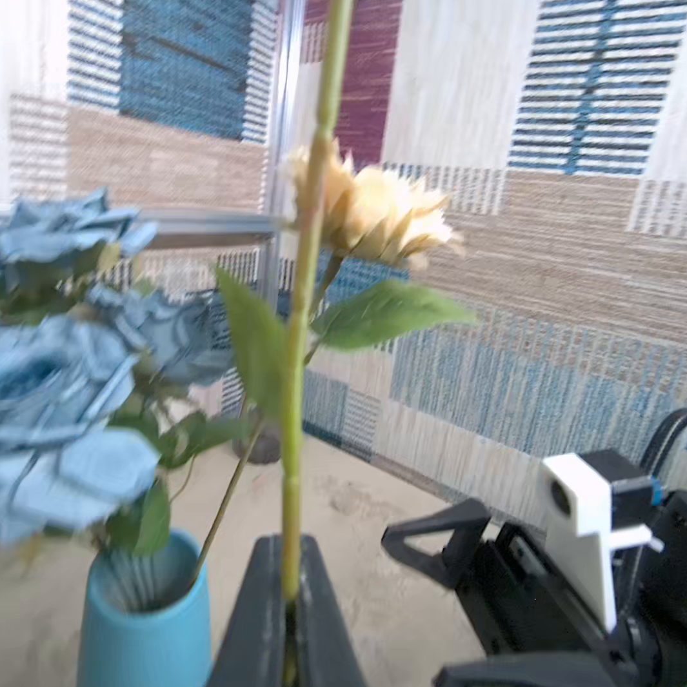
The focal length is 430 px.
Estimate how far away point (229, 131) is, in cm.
76.0
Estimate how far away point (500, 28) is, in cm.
61.8
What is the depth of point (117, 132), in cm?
59.3
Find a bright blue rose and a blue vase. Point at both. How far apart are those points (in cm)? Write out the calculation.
Bright blue rose: pixel (48, 232), depth: about 22.3 cm
Blue vase: pixel (143, 659), depth: about 24.1 cm
Gap in the image plane: about 22.3 cm
Depth gap = 24.1 - 22.3 = 1.8 cm
Distance = sqrt(gap in the image plane^2 + depth gap^2) = sqrt(22.3^2 + 1.8^2) = 22.4 cm
